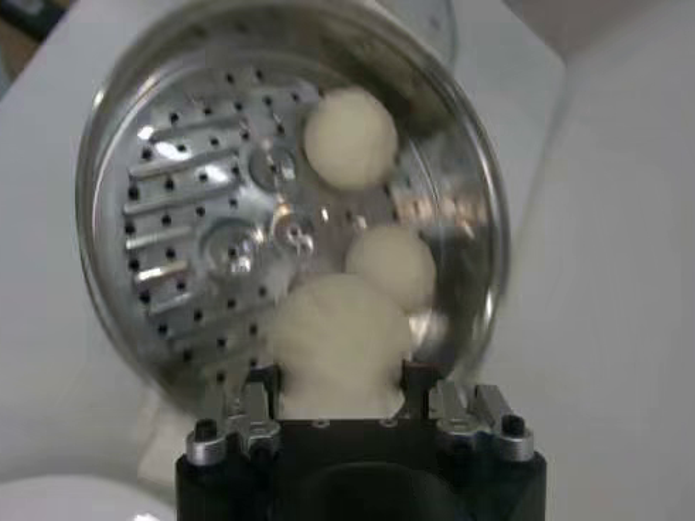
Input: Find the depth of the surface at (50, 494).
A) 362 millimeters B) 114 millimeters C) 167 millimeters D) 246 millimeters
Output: A
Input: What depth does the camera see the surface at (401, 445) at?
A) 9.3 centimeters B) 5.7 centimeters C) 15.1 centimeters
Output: C
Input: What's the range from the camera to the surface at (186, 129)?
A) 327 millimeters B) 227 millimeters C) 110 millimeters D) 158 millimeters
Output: A
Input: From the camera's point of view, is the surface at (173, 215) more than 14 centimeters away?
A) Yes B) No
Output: A
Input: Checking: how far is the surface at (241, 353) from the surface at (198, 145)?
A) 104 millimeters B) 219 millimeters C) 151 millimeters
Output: C
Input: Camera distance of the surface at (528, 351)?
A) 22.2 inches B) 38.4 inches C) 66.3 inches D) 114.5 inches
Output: A
